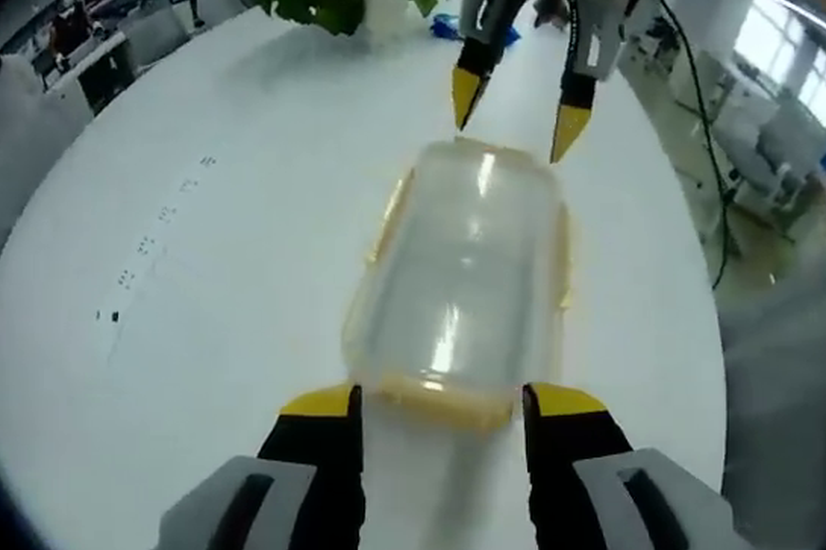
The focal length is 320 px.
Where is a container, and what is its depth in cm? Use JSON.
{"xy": [452, 326], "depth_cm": 22.3}
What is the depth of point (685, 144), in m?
2.085
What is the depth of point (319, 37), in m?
0.539
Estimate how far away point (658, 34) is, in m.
2.677
